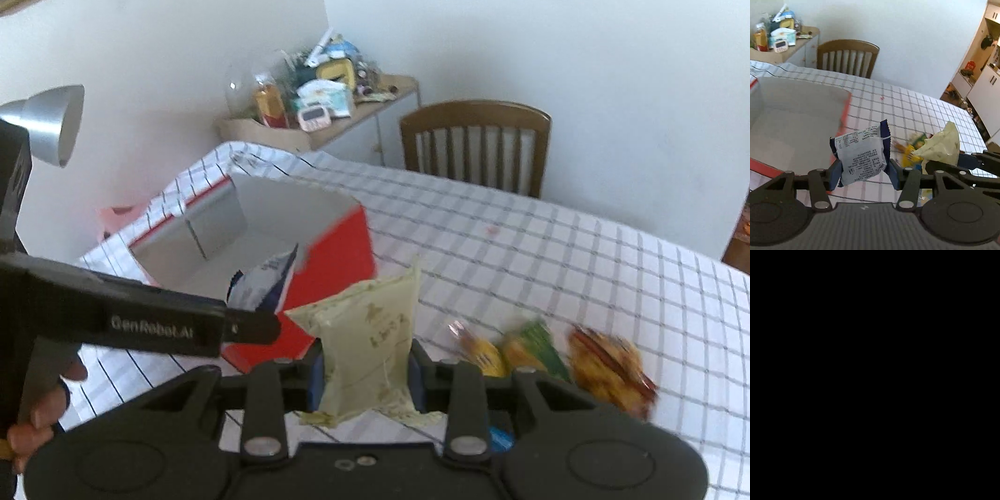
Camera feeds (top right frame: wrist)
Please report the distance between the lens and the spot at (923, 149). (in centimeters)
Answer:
Roughly 17.1 cm
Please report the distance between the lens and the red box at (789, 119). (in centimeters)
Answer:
Roughly 34.6 cm
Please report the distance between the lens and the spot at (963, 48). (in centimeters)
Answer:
Roughly 99.0 cm
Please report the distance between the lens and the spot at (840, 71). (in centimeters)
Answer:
Roughly 97.4 cm
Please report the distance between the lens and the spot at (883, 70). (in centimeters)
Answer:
Roughly 120.9 cm
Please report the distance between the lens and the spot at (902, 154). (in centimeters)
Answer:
Roughly 37.6 cm
